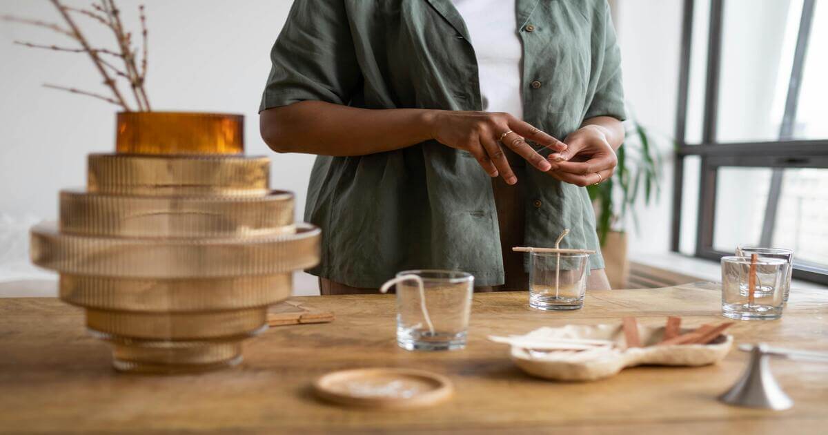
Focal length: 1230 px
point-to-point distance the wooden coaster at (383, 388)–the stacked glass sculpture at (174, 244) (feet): 0.8
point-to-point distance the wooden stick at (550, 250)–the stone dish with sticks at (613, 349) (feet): 1.1
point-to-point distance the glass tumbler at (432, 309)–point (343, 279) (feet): 2.1
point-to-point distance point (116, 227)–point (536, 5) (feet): 3.3
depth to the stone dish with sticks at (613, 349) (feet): 4.1
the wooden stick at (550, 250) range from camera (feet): 5.1
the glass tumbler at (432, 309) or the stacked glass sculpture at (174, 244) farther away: glass tumbler
